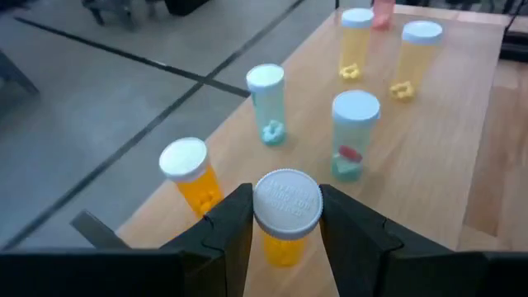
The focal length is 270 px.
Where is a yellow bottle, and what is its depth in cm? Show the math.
Pixel: (186, 166)
Opposite edges: (177, 186), (209, 161)
Span in pixels = sqrt((209 - 177)**2 + (186 - 161)**2) = 41 px
True span ~ 2.2 cm
Distance from the camera = focal length * true span / span in pixels = 270 * 2.2 / 41 = 14.5 cm
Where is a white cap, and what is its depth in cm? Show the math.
Pixel: (286, 193)
Opposite edges: (287, 169), (287, 239)
Span in pixels = 239 - 169 = 70 px
True span ~ 2.5 cm
Distance from the camera = focal length * true span / span in pixels = 270 * 2.5 / 70 = 9.6 cm
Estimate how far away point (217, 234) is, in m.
0.064
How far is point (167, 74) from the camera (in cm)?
216.0
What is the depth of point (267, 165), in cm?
21.6
